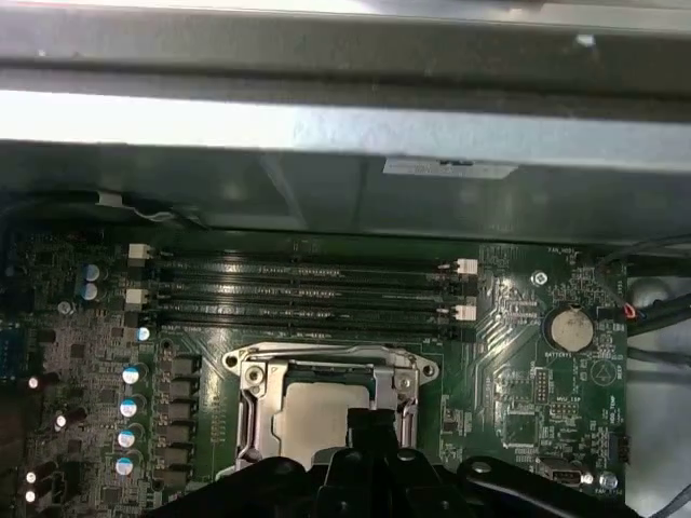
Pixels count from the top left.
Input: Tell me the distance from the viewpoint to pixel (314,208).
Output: ~159 millimetres
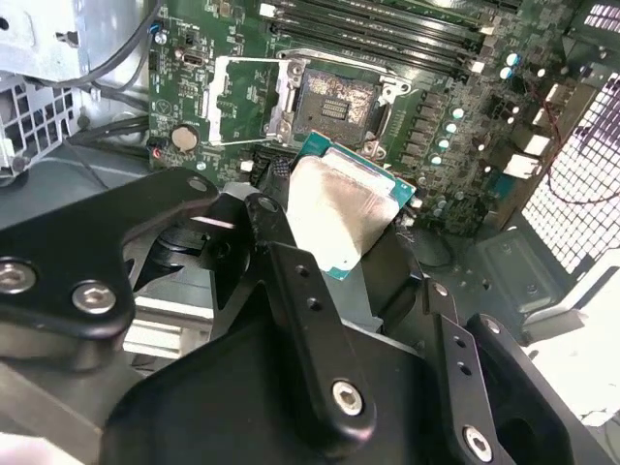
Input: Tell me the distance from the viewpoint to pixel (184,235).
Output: ~102 millimetres
